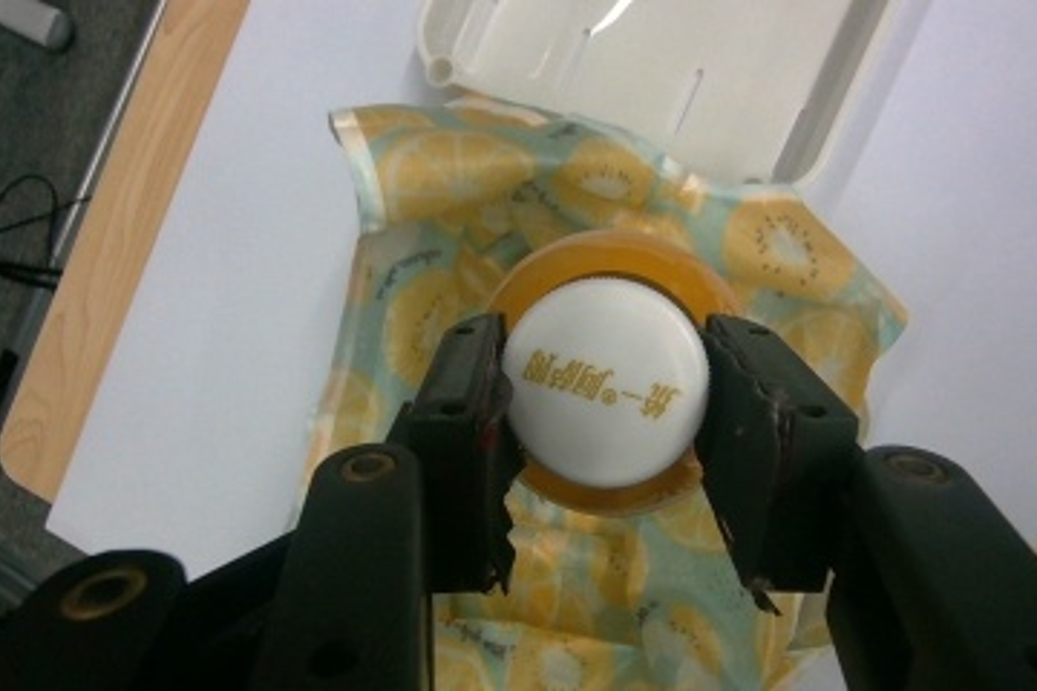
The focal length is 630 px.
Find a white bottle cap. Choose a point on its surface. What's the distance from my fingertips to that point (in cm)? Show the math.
Where the fingertips would meet: at (600, 387), depth ~ 11.4 cm
White bottle cap: at (603, 367), depth ~ 9.3 cm
Forward = object depth - fingertip depth = 9.3 - 11.4 = -2.1 cm
Right of the fingertips ~ -0.1 cm
Down from the fingertips ~ -0.4 cm
Total distance = sqrt(forward**2 + right**2 + down**2) = sqrt((-2.1)**2 + (-0.1)**2 + (-0.4)**2) = 2.1 cm
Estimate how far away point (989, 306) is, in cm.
29.2
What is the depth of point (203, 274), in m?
0.369
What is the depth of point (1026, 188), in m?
0.289
